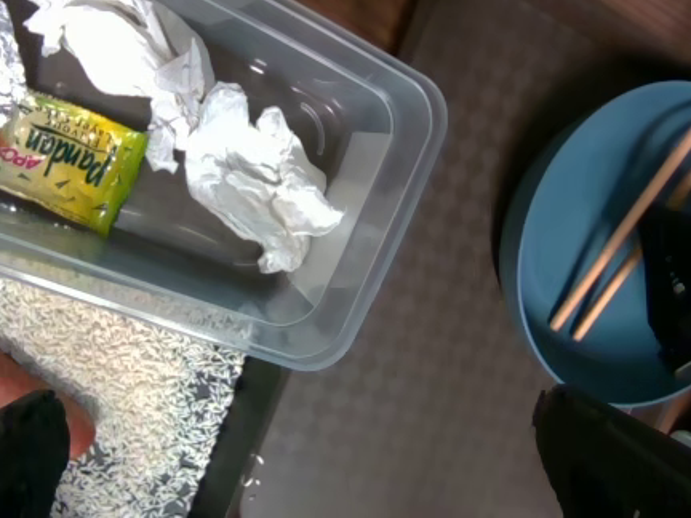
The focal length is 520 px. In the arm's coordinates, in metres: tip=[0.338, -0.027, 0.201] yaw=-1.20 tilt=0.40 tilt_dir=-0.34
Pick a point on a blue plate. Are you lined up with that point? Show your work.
Blue plate: pixel (587, 176)
Going straight down, the gripper lands at: (200, 235)
Gap right in the image ≈ 0.254 m
Gap up in the image ≈ 0.032 m
Image right, in the arm's axes = (cos(yaw), sin(yaw)) = (cos(-1.20), sin(-1.20)) = (0.362, -0.932)
Image up, in the arm's axes = (-sin(yaw), cos(yaw)) = (0.932, 0.362)
Move = gap right × image right + gap up × image up = 0.254 × (0.362, -0.932) + 0.032 × (0.932, 0.362) = (0.122, -0.225) m
Goal = tip + move = (0.338, -0.027) + (0.122, -0.225) = (0.460, -0.252) m
Distance to move = √(0.122² + (-0.225)²) = 0.256 m
Lined up (within 0.02 m)? 0.256 ≥ 0.02, so no
